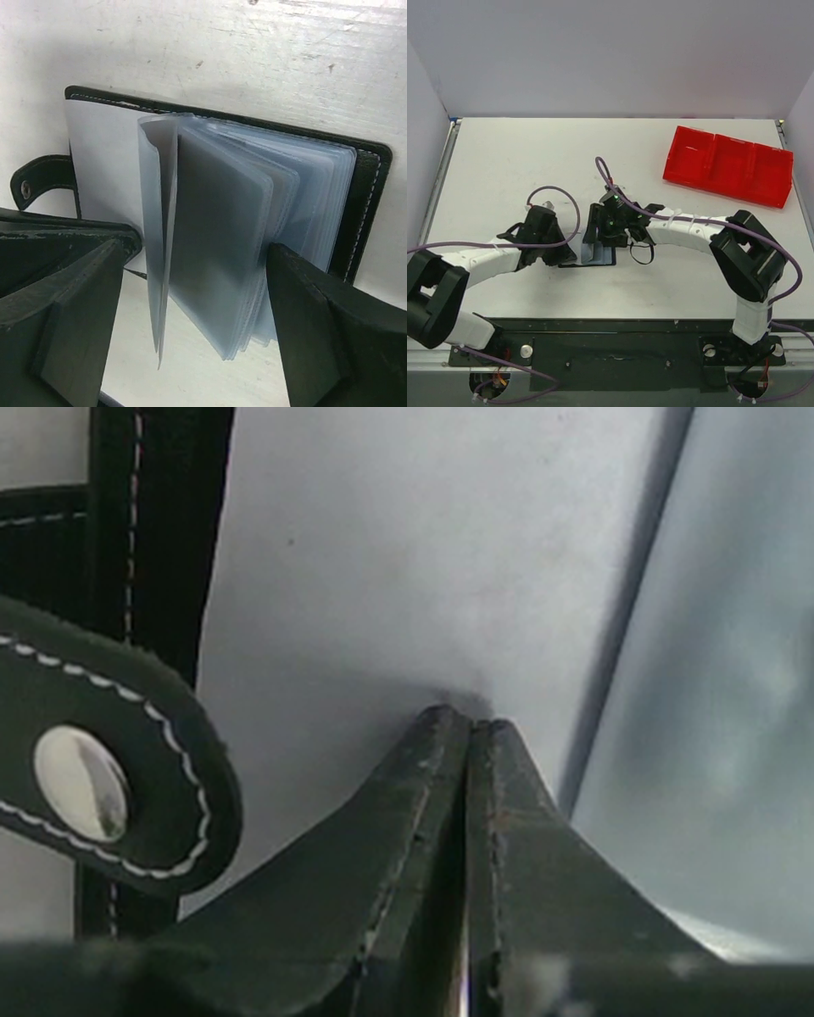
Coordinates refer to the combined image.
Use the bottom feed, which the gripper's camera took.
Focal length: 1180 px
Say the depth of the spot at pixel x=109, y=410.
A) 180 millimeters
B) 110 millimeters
B

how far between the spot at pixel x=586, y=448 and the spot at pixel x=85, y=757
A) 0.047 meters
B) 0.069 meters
B

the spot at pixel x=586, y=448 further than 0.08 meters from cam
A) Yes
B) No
A

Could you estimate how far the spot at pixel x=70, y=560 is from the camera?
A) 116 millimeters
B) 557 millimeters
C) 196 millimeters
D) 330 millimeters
A

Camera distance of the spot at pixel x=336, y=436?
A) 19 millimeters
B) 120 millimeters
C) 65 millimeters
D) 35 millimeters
B

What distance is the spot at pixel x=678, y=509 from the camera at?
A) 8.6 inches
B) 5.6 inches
B

